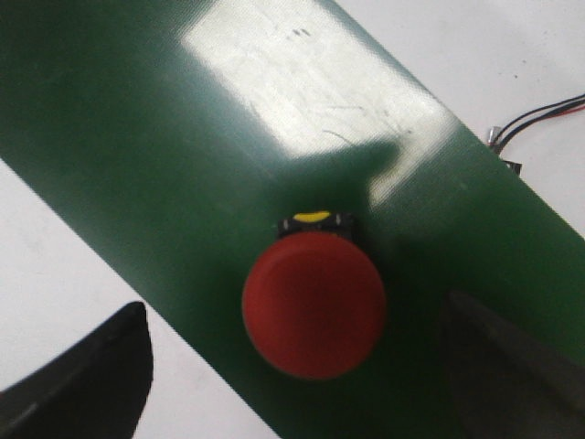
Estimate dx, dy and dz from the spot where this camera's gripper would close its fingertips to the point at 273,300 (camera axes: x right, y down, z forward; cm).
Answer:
(-0.7, -0.7, 0.5)

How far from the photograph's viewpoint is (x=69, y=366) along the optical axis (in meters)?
0.083

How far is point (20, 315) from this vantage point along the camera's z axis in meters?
0.280

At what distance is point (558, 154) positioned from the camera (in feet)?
0.798

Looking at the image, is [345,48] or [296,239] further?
[345,48]

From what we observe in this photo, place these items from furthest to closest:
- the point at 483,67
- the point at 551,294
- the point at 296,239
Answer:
the point at 483,67 > the point at 551,294 > the point at 296,239

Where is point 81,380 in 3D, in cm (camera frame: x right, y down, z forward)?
(-3.7, 3.1, 8.1)

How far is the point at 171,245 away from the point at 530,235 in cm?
14.8

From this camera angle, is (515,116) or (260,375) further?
(515,116)

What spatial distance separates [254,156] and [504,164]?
100 millimetres

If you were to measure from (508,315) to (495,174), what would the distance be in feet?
0.188

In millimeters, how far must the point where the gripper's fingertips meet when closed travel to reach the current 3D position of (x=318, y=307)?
8

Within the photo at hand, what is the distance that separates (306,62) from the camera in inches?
7.24

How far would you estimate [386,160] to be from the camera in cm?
18.4

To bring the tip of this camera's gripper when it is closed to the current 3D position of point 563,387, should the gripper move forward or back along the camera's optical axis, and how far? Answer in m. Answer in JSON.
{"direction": "back", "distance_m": 0.045}

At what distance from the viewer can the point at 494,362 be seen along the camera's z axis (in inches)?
3.53

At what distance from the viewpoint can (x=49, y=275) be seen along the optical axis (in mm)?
277

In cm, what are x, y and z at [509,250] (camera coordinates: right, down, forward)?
(8.8, 1.6, 18.1)

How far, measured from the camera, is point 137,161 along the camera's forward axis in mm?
194

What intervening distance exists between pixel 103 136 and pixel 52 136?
2.3cm

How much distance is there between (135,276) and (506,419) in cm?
15.7

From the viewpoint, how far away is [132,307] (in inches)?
4.30

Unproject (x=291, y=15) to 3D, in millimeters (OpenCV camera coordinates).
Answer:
(1, -79, 183)

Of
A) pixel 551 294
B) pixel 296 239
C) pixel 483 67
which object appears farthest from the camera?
pixel 483 67

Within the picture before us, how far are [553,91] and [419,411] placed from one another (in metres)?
0.178

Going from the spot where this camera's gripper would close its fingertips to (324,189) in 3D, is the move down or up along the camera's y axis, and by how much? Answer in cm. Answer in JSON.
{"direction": "up", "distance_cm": 4.0}
